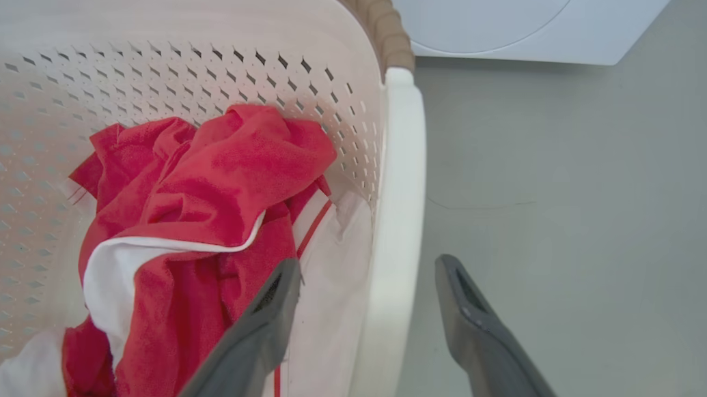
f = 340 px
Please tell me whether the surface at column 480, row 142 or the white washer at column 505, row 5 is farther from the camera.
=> The surface at column 480, row 142.
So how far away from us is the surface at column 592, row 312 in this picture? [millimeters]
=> Approximately 209 millimetres.
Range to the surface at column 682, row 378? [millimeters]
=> Approximately 186 millimetres.
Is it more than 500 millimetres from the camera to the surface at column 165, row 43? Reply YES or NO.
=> NO.
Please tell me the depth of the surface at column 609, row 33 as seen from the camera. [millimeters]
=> Approximately 231 millimetres.
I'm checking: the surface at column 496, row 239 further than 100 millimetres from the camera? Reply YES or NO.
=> YES.
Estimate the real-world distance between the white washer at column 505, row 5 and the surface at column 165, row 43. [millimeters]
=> Approximately 202 millimetres.
